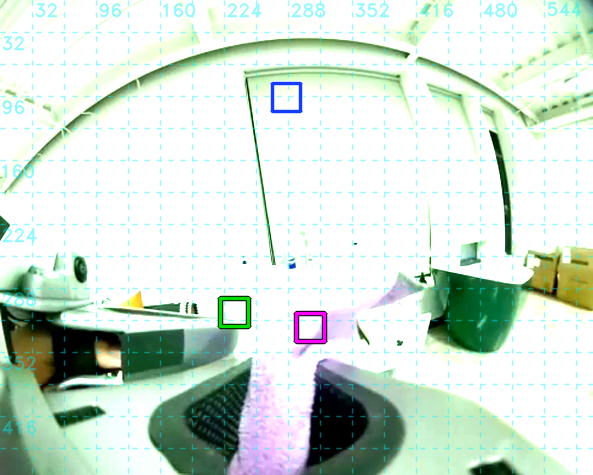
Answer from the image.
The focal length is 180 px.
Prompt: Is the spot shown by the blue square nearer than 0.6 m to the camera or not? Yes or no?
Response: No.

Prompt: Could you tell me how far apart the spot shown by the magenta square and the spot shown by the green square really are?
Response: ~0.79 m.

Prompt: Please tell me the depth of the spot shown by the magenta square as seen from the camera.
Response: ~0.08 m.

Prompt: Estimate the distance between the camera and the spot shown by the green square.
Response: ~0.75 m.

